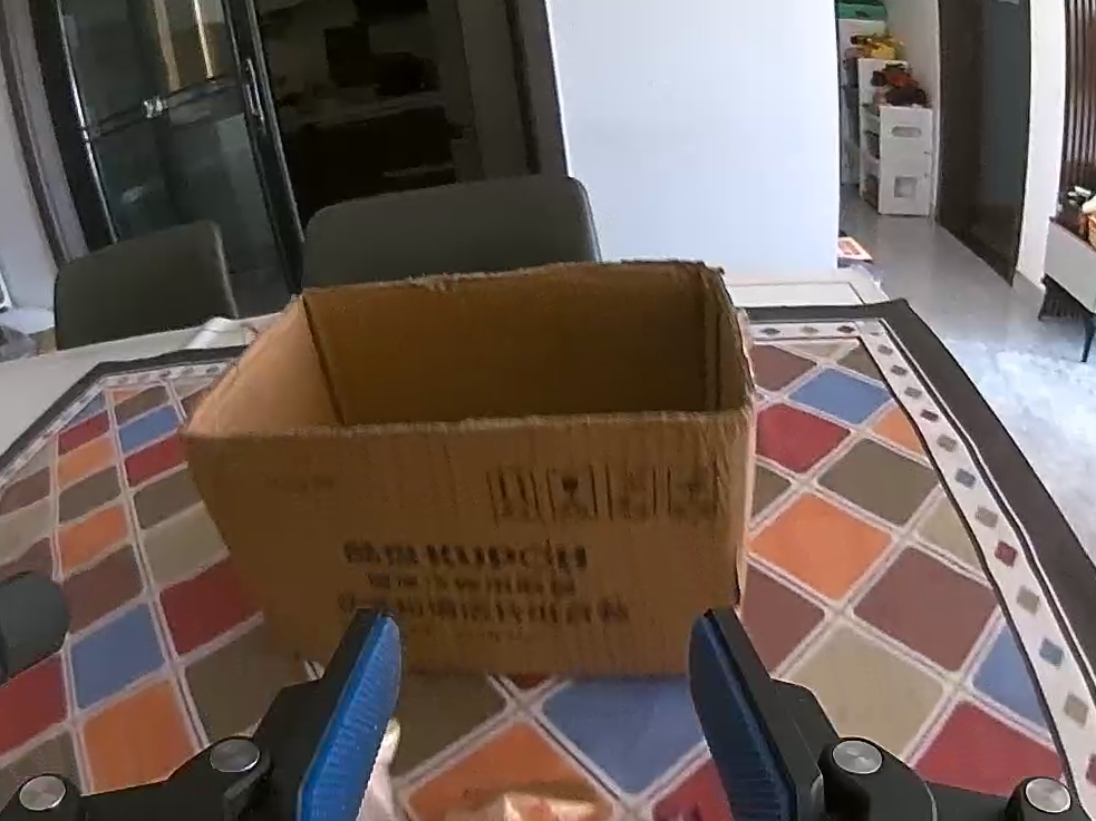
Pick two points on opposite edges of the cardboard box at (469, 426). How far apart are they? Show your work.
Real span ≈ 20.1 cm
Edges: (469, 276), (469, 670)
Apparent span = 670 − 276 = 394 px
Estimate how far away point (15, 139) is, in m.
1.433
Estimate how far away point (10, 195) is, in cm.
152.9
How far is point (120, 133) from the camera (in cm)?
154.1
